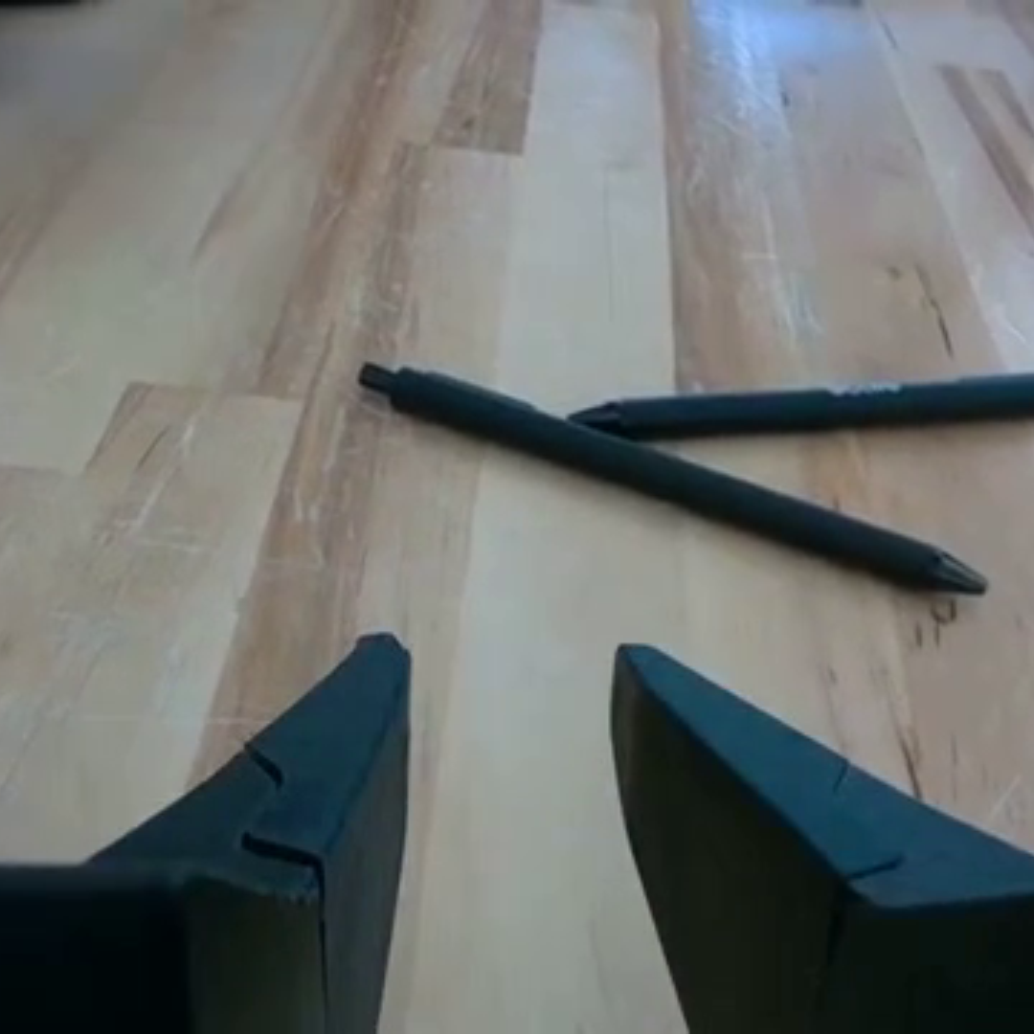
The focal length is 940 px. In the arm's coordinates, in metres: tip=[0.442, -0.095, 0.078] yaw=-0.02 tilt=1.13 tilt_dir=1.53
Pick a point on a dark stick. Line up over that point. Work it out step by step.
Dark stick: at (429, 397)
Spot straight below the gripper: (463, 910)
Gap right in the image ≈ -0.007 m
Gap up in the image ≈ 0.117 m
Image right, in the arm's axes = (cos(yaw), sin(yaw)) = (cos(-0.02), sin(-0.02)) = (1.000, -0.020)
Image up, in the arm's axes = (-sin(yaw), cos(yaw)) = (0.020, 1.000)
Move = gap right × image right + gap up × image up = -0.007 × (1.000, -0.020) + 0.117 × (0.020, 1.000) = (-0.005, 0.117) m
Goal = tip + move = (0.442, -0.095) + (-0.005, 0.117) = (0.437, 0.022) m
Distance to move = √((-0.005)² + 0.117²) = 0.117 m
Lined up before moving (within 0.02 m)? 0.117 ≥ 0.02, so no
